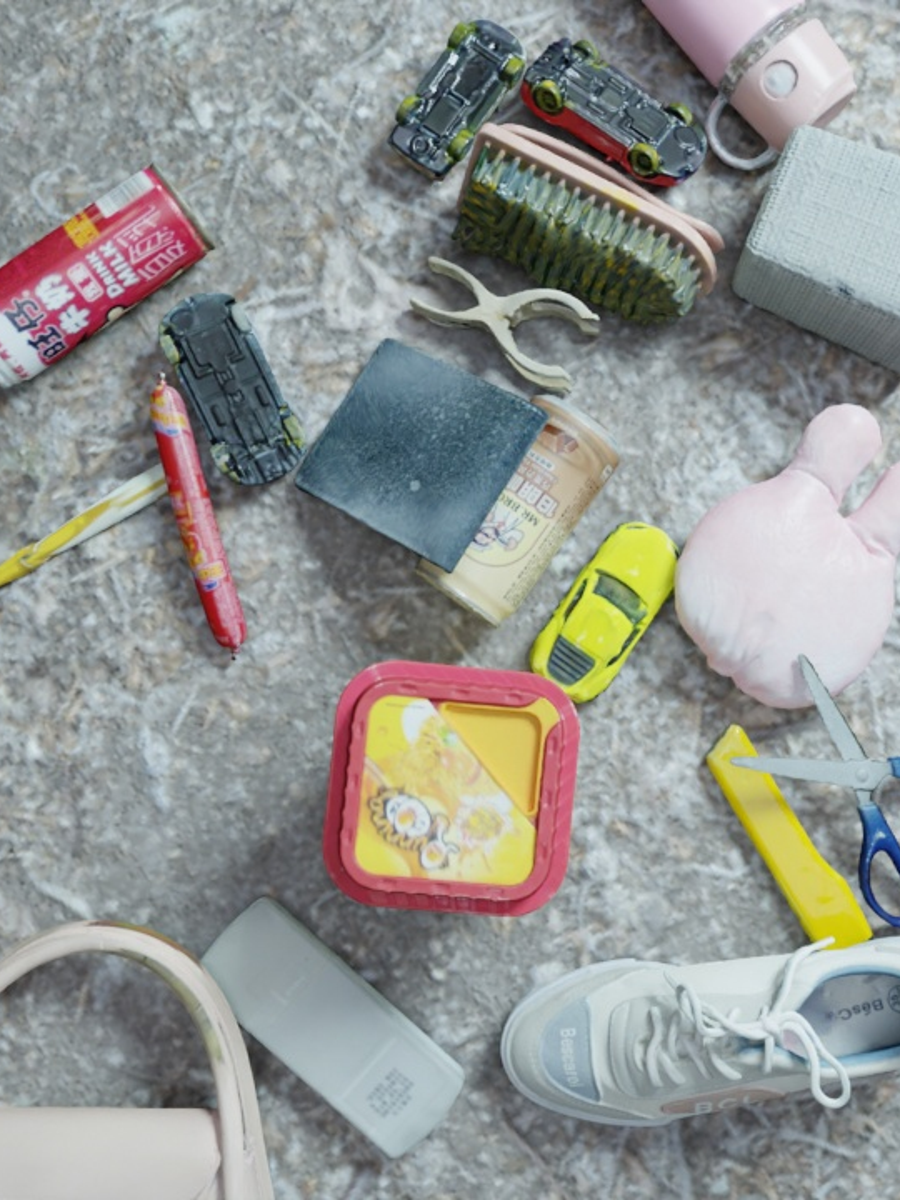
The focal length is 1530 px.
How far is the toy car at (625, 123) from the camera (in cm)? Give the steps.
Endpoints: (534, 60), (699, 169)
Physical span ≈ 10.7 cm
Span in the image = √((699 - 534)² + (169 - 60)²) = 198 px
Distance = focal length × physical span / span in the image = 1530 × 10.7 / 198 = 82.7 cm
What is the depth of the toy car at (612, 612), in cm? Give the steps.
Endpoints: (661, 530), (556, 684)
Physical span ≈ 10.0 cm
Span in the image = √((661 - 556)² + (684 - 530)²) = 186 px
Distance = focal length × physical span / span in the image = 1530 × 10.0 / 186 = 82.3 cm
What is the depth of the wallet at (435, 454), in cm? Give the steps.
Endpoints: (469, 373), (371, 528)
Physical span ≈ 9.6 cm
Span in the image = √((469 - 371)² + (528 - 373)²) = 183 px
Distance = focal length × physical span / span in the image = 1530 × 9.6 / 183 = 80.3 cm
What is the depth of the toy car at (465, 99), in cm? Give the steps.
Endpoints: (506, 29), (411, 163)
Physical span ≈ 8.9 cm
Span in the image = √((506 - 411)² + (163 - 29)²) = 164 px
Distance = focal length × physical span / span in the image = 1530 × 8.9 / 164 = 83.0 cm
